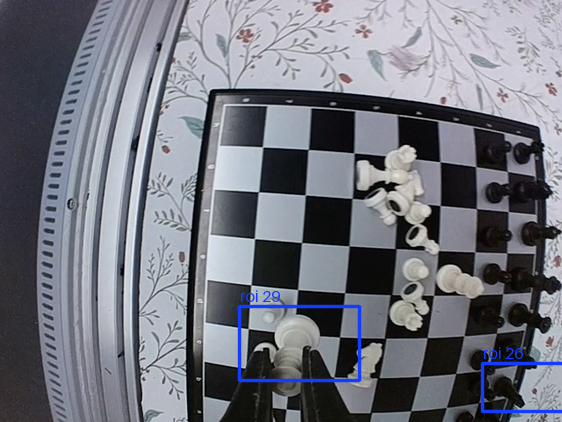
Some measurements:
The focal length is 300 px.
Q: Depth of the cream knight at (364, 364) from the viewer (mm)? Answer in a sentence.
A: I'd estimate 175 millimeters.
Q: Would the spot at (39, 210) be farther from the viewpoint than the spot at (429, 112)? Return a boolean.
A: true
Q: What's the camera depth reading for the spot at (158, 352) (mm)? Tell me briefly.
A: 214 millimeters.
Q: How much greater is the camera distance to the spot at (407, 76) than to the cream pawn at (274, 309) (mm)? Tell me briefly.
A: Close to 29 millimeters.
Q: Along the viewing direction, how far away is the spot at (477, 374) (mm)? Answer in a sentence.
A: I'd say 175 millimeters.
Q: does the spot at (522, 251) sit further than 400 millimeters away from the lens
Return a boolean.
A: false
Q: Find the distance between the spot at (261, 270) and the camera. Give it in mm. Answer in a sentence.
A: I'd say 196 millimeters.
